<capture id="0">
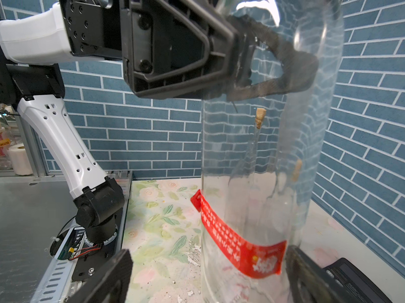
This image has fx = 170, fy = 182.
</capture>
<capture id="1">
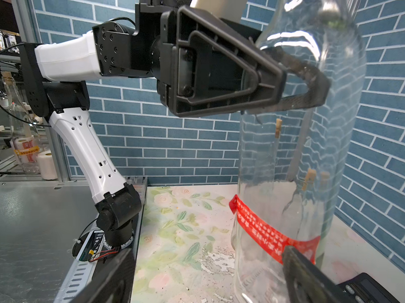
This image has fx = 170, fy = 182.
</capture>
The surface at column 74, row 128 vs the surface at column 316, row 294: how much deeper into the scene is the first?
Roughly 0.300 m.

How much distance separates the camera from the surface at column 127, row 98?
It's roughly 0.607 m from the lens.

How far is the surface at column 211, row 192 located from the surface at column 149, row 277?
roughly 0.372 m

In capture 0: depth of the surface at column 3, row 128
0.617 m or so.

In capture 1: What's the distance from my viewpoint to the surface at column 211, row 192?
I'd say 0.696 m.

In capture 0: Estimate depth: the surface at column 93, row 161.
Roughly 0.380 m.

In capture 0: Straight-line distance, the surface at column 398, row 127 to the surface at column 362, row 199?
Around 0.230 m, point to point.

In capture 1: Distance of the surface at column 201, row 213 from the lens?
It's 0.579 m away.

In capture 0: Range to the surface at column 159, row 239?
Close to 0.446 m.

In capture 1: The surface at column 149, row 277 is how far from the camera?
Roughly 0.376 m.

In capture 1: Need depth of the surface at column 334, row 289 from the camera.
The depth is 0.062 m.

